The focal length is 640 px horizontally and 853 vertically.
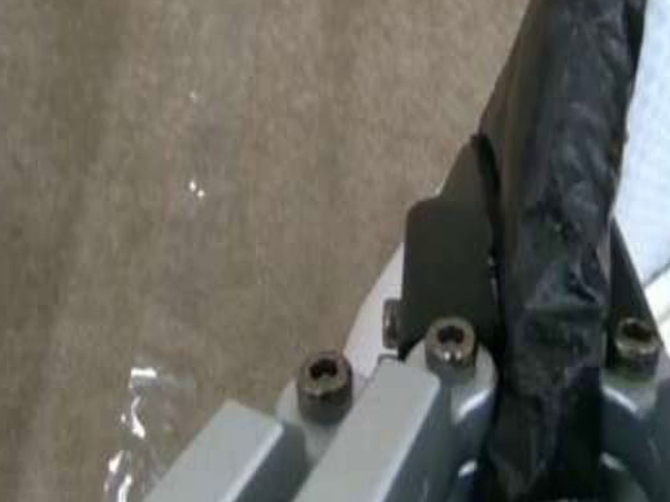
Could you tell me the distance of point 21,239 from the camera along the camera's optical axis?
52.8 cm

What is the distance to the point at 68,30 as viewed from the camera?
1.873 ft

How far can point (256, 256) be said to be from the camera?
53.0cm

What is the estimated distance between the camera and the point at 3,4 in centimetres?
57.5

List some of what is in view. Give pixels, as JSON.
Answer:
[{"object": "clear plastic scrap", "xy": [138, 450]}]

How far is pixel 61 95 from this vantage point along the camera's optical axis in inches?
21.91

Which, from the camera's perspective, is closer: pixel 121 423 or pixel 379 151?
pixel 121 423

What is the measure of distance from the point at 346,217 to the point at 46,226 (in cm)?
23.0

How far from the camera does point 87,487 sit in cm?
49.0

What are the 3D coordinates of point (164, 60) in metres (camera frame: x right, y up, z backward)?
(-0.144, 0.124, -0.567)

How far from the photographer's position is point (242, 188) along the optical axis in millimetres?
543

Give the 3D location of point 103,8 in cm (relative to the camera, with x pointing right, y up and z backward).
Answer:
(-19.7, 15.8, -57.7)

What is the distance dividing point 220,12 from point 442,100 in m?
0.208

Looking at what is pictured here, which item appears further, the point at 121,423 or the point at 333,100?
the point at 333,100

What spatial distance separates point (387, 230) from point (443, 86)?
0.122 m

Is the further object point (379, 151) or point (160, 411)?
point (379, 151)

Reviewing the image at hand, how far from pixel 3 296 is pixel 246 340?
177 millimetres

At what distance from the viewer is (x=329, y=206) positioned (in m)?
0.543
